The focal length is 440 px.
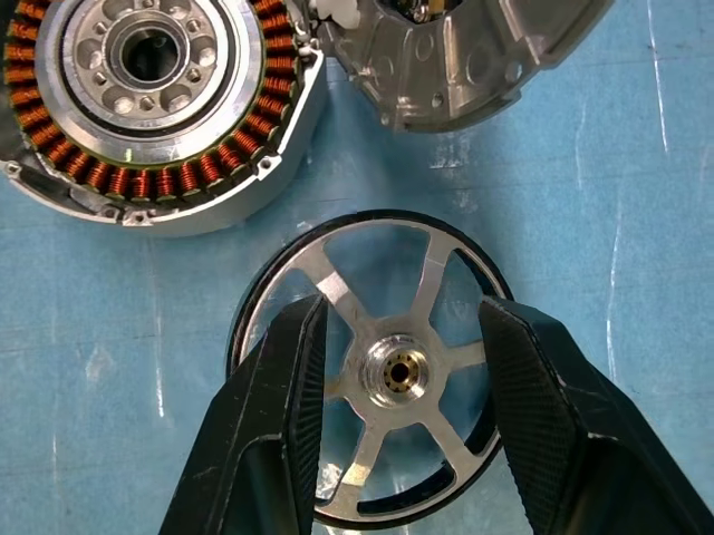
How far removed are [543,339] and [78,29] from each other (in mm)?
132

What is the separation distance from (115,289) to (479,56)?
0.120 metres

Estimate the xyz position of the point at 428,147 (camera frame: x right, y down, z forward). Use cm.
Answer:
(2.6, -3.9, 14.5)

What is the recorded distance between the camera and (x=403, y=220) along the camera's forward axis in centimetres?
12.4

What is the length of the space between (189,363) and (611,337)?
0.446 ft

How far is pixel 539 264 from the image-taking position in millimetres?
145

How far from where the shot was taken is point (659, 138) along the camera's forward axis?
150 mm

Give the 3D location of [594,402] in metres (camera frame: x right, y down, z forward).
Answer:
(0.035, 0.020, 0.063)

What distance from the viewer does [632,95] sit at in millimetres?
151

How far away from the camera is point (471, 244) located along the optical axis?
0.129 metres

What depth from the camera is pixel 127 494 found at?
134 mm

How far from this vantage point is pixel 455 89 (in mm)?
82

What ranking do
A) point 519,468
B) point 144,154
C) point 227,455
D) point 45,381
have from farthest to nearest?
point 45,381, point 144,154, point 519,468, point 227,455

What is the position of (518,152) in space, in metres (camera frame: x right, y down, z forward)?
(0.056, -0.039, 0.147)

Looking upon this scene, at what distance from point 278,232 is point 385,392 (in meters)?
0.058

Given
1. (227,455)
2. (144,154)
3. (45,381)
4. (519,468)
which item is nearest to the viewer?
(227,455)

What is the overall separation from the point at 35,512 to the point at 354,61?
6.22 inches

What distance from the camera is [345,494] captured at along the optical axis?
114 millimetres

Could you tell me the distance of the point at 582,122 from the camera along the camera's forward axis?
0.490ft

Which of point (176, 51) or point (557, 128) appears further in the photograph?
point (557, 128)

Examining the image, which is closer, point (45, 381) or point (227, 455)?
point (227, 455)

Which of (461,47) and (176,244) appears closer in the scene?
(461,47)

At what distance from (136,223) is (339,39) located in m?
0.066
